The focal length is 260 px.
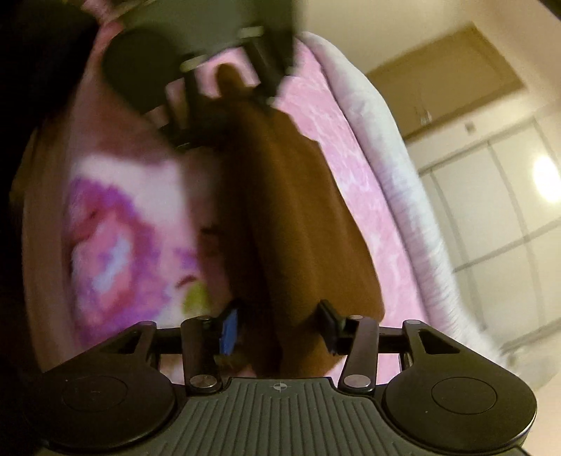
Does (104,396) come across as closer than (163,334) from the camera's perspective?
Yes

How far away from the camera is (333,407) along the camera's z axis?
5.0 cm

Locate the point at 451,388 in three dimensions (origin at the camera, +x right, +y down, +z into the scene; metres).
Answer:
(0.042, 0.036, 0.049)

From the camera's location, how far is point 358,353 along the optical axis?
0.073m

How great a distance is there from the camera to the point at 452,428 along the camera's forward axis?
0.121ft

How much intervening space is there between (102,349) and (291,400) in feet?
0.203

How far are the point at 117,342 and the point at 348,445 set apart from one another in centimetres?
7.7

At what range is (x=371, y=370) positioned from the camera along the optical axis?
0.064m

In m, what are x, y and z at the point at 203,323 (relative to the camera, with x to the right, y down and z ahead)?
(-0.032, 0.029, 0.094)

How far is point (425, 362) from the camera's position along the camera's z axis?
0.204ft

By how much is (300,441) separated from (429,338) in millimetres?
61

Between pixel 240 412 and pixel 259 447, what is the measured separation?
11 mm

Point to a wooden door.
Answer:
(452, 81)

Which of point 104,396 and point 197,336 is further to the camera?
point 197,336

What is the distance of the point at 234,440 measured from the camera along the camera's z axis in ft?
0.132

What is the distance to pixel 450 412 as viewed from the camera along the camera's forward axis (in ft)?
0.137

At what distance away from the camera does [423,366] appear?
2.39 inches
